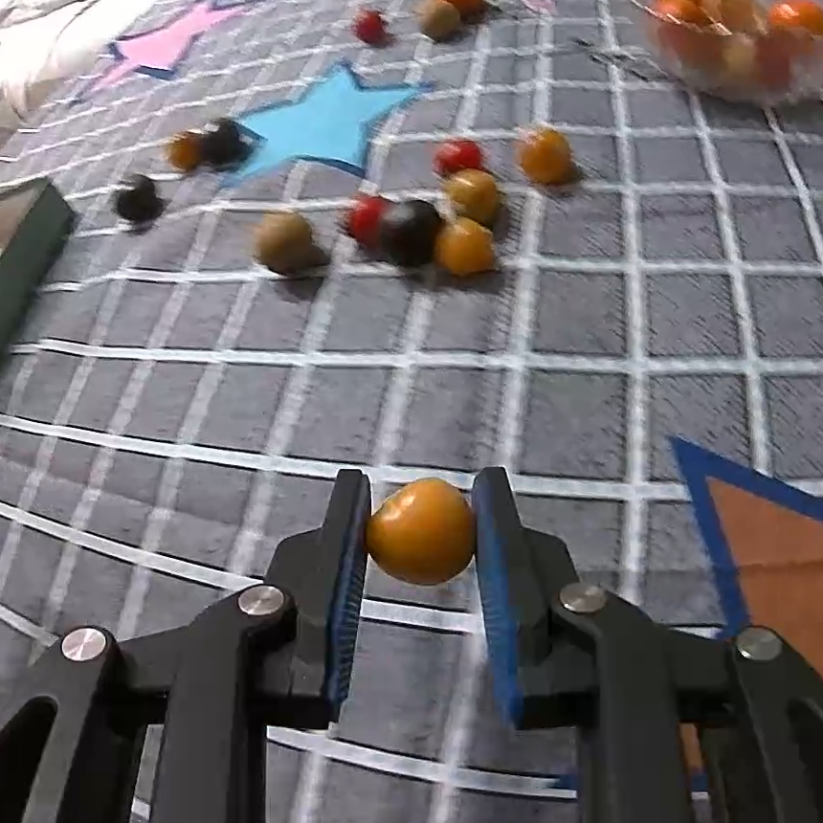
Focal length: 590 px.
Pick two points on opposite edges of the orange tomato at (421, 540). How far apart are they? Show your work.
Actual span ~ 2.1 cm
Edge pixels: (421, 478), (421, 585)
Span in pixels = 585 - 478 = 107 px
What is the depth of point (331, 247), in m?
0.249
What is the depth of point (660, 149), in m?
0.240
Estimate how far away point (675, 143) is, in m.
0.241
